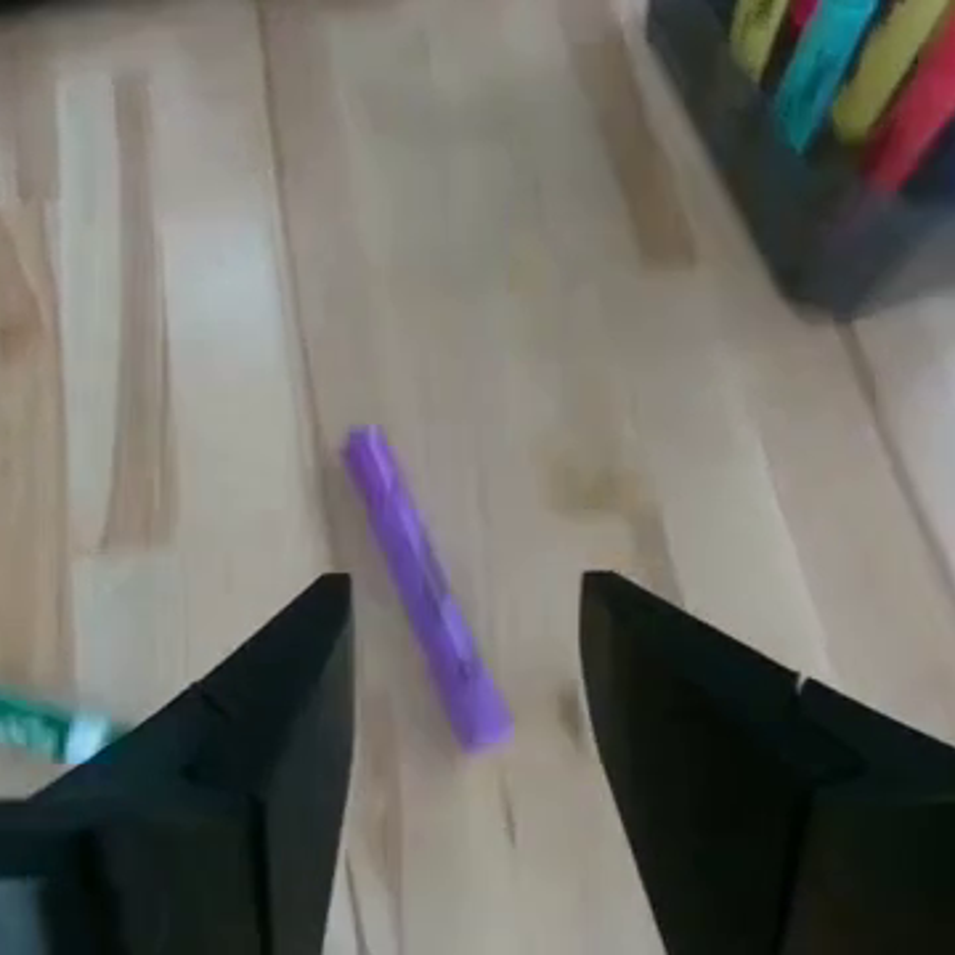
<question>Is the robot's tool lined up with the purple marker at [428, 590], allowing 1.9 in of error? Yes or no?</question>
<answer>no</answer>
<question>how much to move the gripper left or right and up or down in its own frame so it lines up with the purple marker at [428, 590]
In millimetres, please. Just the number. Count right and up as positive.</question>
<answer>[-2, -92]</answer>
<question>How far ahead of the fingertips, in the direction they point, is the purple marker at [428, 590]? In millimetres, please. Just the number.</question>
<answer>177</answer>
